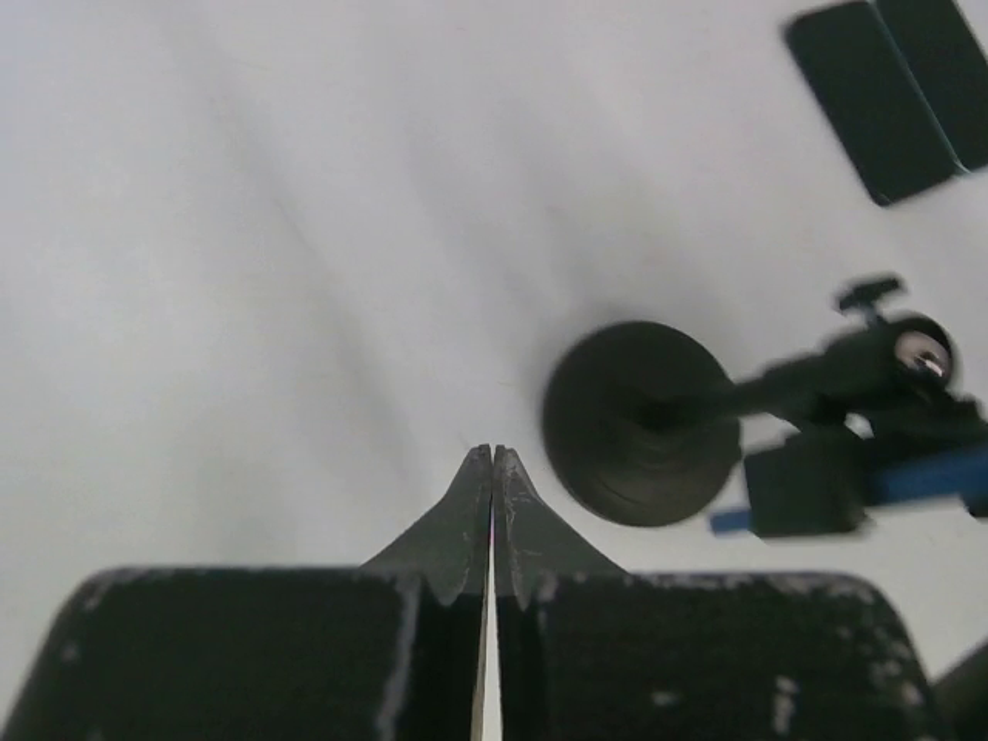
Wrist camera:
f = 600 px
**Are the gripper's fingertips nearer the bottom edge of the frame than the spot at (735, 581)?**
no

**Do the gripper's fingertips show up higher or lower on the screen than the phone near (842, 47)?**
lower

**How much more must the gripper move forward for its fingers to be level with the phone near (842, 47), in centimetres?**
35.8 cm

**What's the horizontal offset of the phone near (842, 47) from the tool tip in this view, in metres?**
0.242 m right

